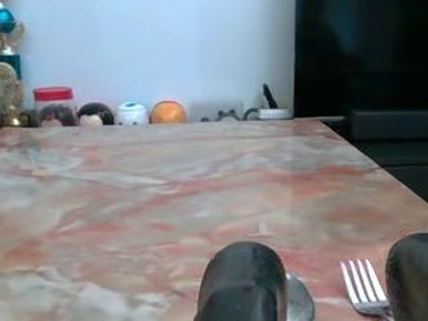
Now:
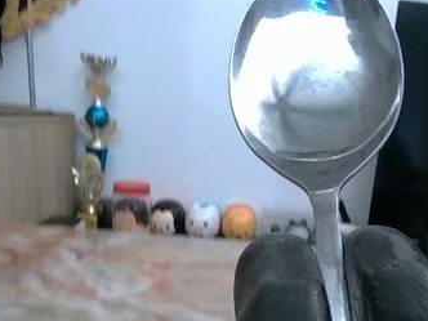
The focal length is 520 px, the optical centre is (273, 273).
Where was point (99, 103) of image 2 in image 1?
[1, 5]
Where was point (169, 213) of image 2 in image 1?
[96, 116]
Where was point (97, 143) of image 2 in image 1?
[7, 49]
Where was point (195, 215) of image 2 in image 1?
[123, 116]
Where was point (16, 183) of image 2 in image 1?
out of view
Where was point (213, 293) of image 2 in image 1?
[140, 161]
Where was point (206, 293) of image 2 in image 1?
[134, 162]
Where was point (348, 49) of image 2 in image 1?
out of view
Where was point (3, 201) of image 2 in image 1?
out of view
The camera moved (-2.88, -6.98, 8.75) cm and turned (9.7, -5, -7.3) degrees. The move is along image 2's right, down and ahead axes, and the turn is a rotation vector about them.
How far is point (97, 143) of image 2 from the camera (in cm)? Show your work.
Match in image 1: (7, 49)
Lens distortion: small
Without the rotation = (7, 49) rotated by (-9.7, 5, 7.3) degrees = (97, 127)
Parallax in y = 127 − 143 = -16 px
Pixels from centre = 127 − 273 = -146 px
Depth = (focal length × move down − pixels from centre × move ahead) ÷ parallax = (520 × (-6.98) − (-146) × 8.75) ÷ (-16) = (-3629.6 − (-1277.5)) ÷ (-16) = -2352.1 ÷ (-16) = 147.0 cm
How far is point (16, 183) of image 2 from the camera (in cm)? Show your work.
Match in image 1: out of view, so can't triangulate
Estimated depth ≈ 115.2 cm
